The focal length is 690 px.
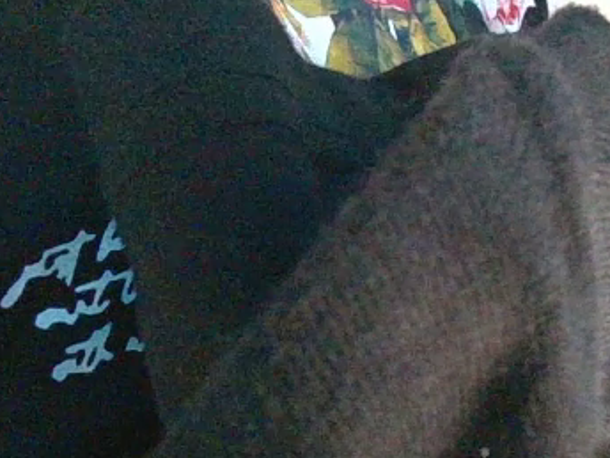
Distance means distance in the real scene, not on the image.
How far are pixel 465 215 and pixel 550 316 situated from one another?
14 millimetres

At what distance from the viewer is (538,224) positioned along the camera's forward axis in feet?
0.223

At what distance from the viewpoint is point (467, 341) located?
0.064 metres

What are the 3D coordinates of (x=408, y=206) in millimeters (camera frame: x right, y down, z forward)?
(10, -2, 64)

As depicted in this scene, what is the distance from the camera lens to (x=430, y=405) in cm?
6.2

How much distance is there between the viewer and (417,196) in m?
0.064

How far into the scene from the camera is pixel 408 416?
60 millimetres

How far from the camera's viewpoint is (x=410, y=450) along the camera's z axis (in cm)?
6.0

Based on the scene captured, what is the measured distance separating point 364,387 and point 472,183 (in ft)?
0.074

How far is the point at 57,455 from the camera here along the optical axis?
131 millimetres

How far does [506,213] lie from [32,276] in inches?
3.98

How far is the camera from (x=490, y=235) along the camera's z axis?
0.215 ft

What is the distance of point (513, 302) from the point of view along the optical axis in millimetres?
66

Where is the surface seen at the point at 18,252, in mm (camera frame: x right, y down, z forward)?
(-54, 5, 137)

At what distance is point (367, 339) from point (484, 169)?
21mm

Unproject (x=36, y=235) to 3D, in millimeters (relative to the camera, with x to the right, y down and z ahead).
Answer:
(-51, 1, 139)

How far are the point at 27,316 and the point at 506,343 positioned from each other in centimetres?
10.1
